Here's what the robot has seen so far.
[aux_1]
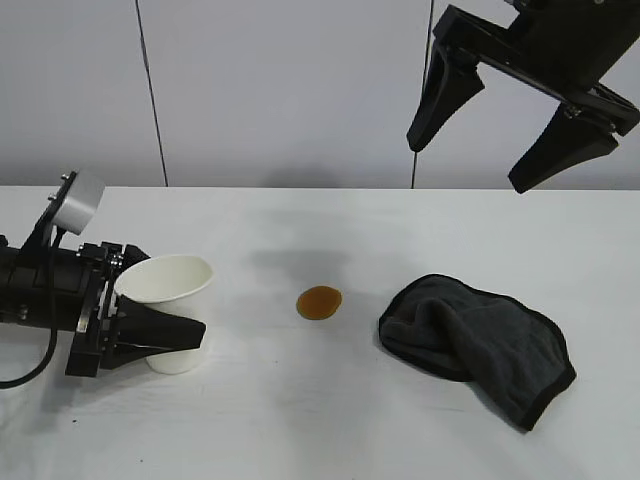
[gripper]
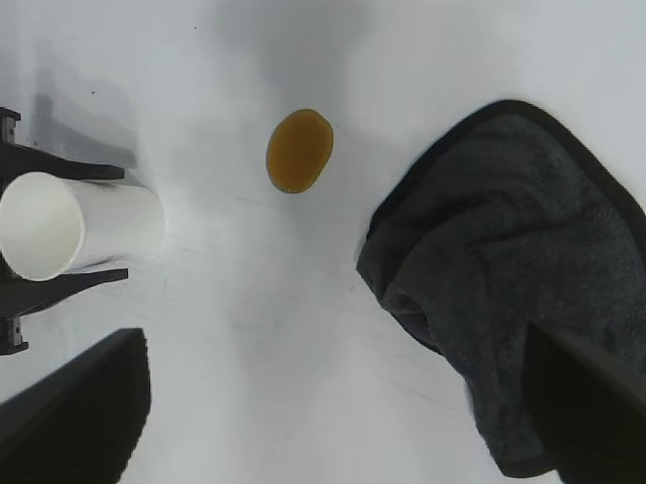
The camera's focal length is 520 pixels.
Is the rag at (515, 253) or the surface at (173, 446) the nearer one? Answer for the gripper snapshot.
The rag at (515, 253), it seems.
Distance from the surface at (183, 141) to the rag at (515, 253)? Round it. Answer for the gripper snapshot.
Roughly 23 cm.
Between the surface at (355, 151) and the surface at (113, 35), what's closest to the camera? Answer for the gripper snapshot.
The surface at (355, 151) is nearer the lens.
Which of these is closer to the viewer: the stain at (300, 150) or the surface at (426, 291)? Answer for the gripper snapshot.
The surface at (426, 291), it seems.
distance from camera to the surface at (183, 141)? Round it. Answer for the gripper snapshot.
Somewhere near 36 cm.
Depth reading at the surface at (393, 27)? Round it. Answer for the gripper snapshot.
30 cm.
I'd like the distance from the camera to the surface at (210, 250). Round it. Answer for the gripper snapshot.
Close to 35 cm.
